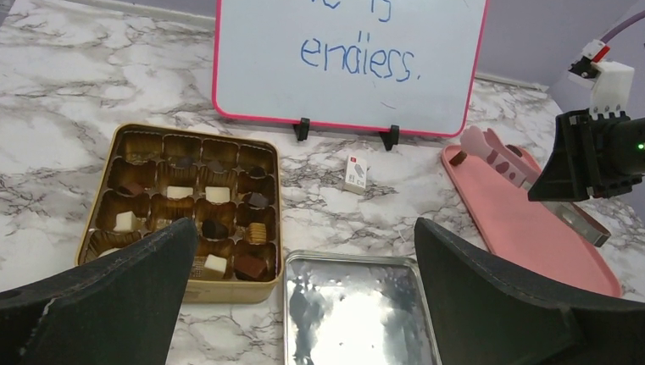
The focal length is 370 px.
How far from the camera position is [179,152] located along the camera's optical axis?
1.412 ft

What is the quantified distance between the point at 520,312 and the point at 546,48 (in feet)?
3.209

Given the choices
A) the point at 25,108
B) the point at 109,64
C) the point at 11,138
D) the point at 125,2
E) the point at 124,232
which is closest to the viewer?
the point at 124,232

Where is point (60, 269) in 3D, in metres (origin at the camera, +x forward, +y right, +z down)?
(0.350, -0.252, 0.084)

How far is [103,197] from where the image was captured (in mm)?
350

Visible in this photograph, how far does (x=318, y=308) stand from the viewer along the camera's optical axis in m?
0.409

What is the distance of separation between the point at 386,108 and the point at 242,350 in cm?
39.6

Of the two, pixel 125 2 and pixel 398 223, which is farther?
pixel 125 2

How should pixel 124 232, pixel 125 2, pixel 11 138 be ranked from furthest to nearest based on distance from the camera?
1. pixel 125 2
2. pixel 11 138
3. pixel 124 232

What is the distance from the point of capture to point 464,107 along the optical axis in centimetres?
62.2

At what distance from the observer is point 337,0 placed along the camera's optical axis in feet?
1.670

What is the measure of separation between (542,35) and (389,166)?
1.813 ft

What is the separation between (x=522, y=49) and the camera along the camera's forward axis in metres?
0.841

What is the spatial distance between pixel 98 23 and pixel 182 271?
1.908 ft

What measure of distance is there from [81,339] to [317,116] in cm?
48.5

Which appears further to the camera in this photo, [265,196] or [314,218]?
[314,218]

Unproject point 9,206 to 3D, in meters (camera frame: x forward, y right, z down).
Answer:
(0.366, -0.316, 0.024)

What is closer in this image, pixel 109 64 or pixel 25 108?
pixel 25 108

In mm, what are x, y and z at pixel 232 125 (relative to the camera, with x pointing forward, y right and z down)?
(524, -129, -81)

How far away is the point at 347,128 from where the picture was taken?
563mm

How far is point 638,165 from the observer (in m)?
0.364

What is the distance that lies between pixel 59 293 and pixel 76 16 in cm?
63.2

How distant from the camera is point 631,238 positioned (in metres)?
0.681
